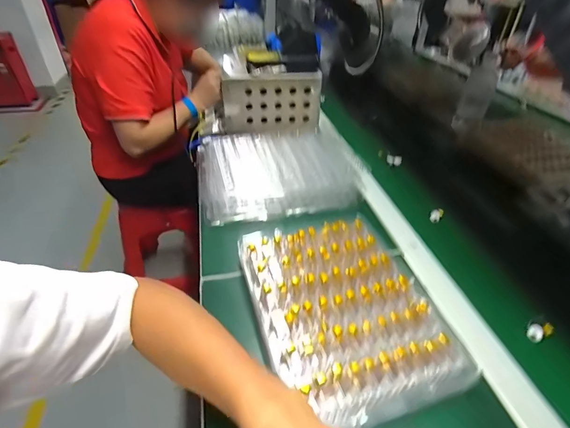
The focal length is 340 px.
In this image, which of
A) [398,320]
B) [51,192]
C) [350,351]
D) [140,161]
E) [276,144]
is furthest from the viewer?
[51,192]

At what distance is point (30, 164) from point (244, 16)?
1.572 meters

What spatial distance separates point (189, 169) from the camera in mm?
1059

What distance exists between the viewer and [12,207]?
1079 mm

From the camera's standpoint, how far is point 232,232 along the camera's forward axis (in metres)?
0.564

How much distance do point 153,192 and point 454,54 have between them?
1.376 meters

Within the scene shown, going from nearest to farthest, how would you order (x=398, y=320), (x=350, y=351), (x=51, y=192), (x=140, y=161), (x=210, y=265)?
(x=350, y=351), (x=398, y=320), (x=210, y=265), (x=140, y=161), (x=51, y=192)

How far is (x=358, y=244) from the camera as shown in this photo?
476 mm

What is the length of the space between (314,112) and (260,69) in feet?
0.488

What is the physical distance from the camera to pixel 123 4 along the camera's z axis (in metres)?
0.801

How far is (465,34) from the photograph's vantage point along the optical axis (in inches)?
56.44

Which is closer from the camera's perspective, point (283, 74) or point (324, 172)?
point (324, 172)

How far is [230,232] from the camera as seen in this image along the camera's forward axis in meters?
0.564

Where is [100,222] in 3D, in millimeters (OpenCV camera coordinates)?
(-620, 27, 1147)

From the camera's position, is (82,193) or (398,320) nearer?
(398,320)

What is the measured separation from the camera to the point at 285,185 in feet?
1.910

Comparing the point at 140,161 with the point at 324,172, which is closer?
the point at 324,172

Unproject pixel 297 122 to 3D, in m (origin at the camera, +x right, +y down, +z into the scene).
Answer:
(0.027, -0.200, 0.748)

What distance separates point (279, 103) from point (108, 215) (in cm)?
75.7

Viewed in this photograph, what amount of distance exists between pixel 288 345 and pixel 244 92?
51.5cm

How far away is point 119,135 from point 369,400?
2.757 ft

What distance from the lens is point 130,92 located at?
823 mm

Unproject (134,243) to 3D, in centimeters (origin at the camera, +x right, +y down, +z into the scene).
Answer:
(-53.6, 10.4, 121.8)
